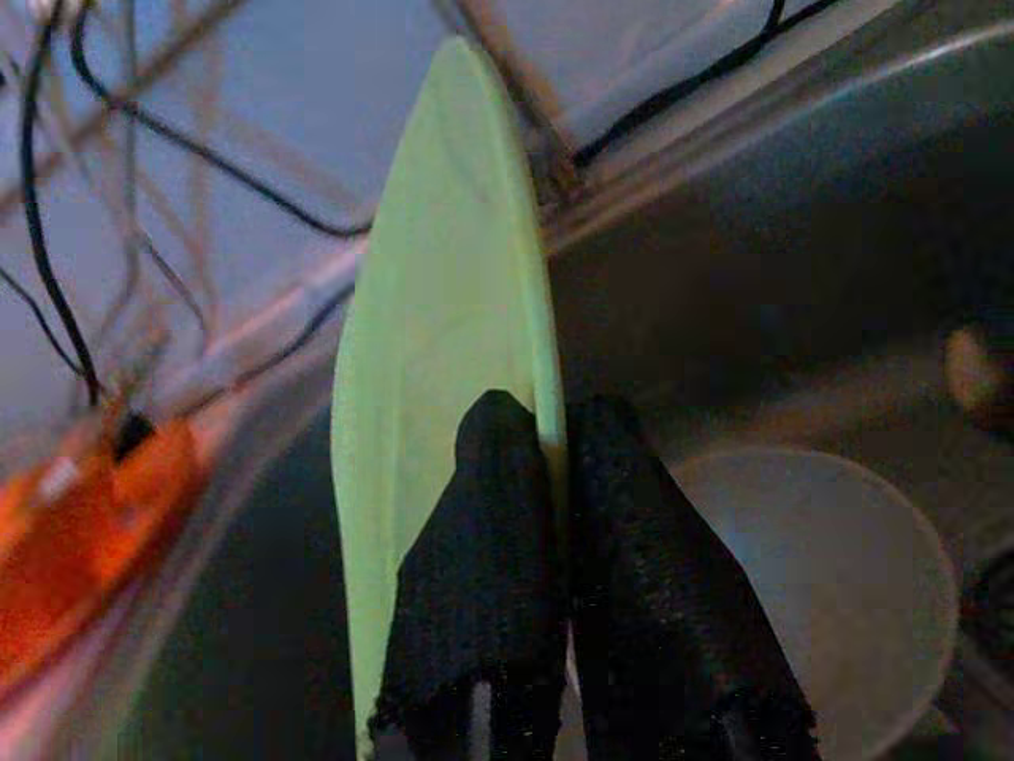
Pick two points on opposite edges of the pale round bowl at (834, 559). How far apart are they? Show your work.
Actual size ≈ 14.3 cm
Edges: (777, 448), (917, 718)
Size in pixels = √((917 - 777)² + (718 - 448)²) = 304 px
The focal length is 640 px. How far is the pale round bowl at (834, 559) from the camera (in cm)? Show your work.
Depth = focal length × actual size / size in pixels = 640 × 14.3 / 304 = 30.1 cm
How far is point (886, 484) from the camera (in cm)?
32.7
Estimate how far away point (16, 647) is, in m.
0.323
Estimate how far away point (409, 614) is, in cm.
6.2
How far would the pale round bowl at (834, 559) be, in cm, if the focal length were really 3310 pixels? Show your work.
Depth = focal length × actual size / size in pixels = 3310 × 14.3 / 304 = 155.7 cm
